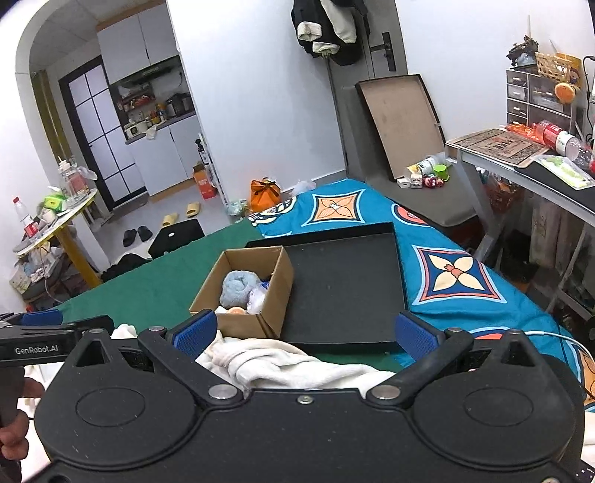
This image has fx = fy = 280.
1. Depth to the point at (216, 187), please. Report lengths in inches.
About 84.8 in
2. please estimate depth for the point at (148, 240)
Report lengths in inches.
About 77.2 in
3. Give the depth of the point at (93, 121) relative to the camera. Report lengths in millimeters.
About 2287 mm
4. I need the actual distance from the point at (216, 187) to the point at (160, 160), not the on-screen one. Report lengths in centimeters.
About 94.1 cm
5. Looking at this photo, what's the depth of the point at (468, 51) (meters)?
About 0.679 m
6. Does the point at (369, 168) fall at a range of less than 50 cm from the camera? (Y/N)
N
